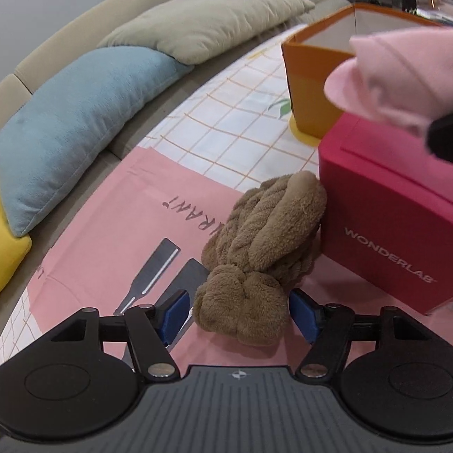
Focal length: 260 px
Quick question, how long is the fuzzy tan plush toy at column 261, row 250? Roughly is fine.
10 cm.
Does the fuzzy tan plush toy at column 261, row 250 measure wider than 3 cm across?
Yes.
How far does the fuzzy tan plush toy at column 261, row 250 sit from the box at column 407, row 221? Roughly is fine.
8 cm.
